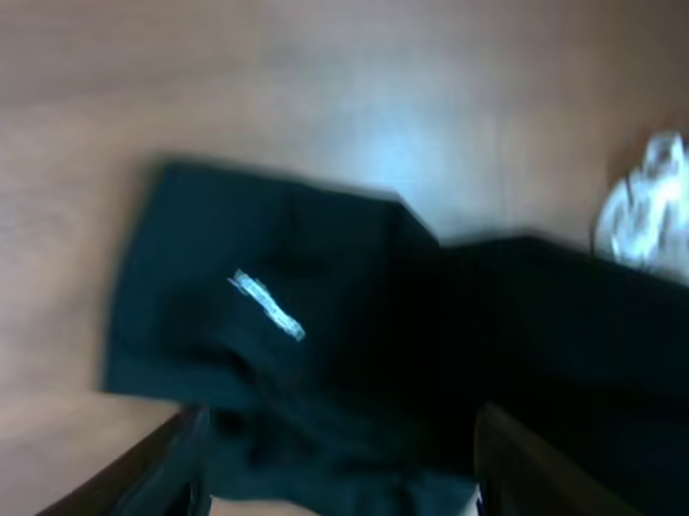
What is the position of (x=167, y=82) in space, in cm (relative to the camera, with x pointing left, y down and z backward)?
(9.9, -9.8, -25.9)

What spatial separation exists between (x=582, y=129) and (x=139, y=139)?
15.40 inches

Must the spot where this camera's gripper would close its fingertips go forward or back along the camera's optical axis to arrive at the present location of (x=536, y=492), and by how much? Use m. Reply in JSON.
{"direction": "back", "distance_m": 0.030}

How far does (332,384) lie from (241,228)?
0.113m

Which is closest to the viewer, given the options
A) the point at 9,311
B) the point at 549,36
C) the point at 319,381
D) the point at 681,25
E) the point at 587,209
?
the point at 9,311

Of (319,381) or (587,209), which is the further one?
(587,209)

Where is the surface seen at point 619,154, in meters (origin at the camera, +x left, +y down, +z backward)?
(-0.284, -0.108, -0.475)

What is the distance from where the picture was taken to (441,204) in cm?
36.4

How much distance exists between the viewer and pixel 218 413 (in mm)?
270

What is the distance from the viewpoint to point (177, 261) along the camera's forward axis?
26.5 centimetres

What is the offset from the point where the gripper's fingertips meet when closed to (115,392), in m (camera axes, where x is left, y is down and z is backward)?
(0.124, 0.039, -0.156)

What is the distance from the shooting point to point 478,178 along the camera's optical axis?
0.381 meters

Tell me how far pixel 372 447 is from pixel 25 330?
0.209 metres

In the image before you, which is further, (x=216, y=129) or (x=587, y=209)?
(x=587, y=209)

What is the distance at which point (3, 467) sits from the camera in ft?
0.785

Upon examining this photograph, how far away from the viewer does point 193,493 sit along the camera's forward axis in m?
0.085

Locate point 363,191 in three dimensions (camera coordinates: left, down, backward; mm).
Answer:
(-14, -47, -329)

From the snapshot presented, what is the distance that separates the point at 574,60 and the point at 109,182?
40.7 centimetres

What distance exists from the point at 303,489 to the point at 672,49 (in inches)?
22.82

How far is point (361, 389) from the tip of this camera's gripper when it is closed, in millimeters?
218

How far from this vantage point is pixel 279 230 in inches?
11.58

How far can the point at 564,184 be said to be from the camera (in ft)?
1.431

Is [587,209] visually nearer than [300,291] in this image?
No

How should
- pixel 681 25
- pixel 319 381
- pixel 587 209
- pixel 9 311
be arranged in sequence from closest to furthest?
pixel 9 311 → pixel 319 381 → pixel 587 209 → pixel 681 25

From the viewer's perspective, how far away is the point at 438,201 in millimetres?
363

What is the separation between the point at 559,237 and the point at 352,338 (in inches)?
9.89

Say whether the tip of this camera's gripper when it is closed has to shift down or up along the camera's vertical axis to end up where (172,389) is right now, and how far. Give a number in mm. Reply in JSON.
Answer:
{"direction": "down", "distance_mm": 38}
